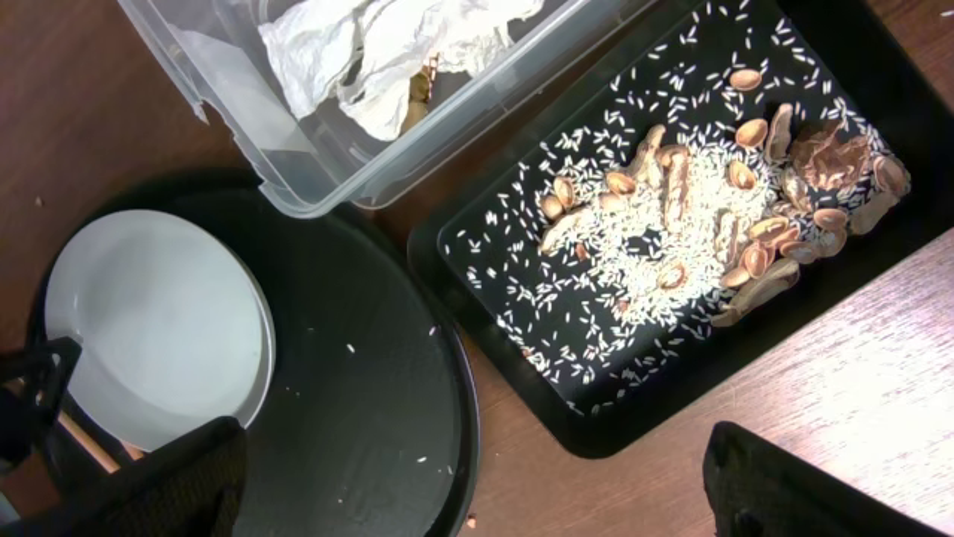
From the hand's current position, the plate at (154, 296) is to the left.
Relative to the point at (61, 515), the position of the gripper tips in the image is higher.
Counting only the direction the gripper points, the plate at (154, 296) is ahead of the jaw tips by 25 centimeters.
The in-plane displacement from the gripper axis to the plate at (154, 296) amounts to 25 centimeters to the left and 10 centimeters down.
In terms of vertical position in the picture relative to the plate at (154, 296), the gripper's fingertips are further down.
